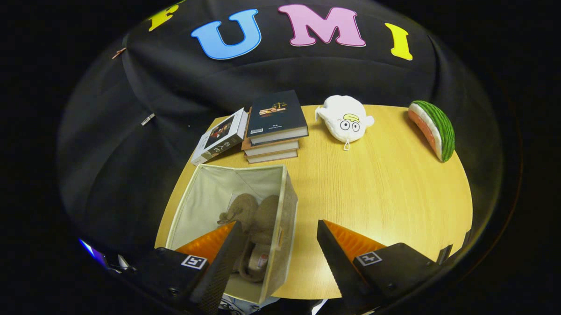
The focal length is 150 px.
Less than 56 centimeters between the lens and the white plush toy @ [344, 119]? Yes.
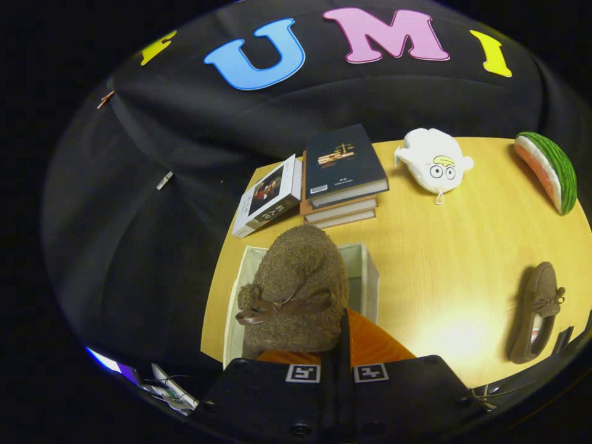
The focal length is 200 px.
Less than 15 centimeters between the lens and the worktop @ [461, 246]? No.
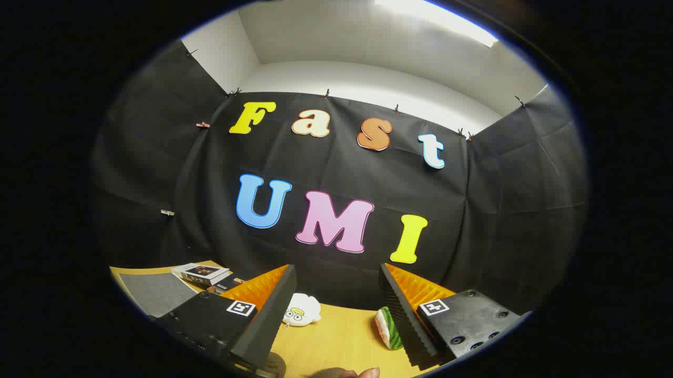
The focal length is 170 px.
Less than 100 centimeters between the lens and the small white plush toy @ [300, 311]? Yes.
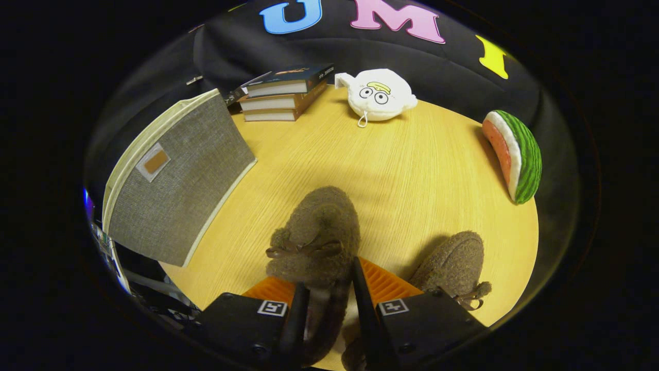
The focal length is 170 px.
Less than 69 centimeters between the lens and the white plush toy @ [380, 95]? Yes.
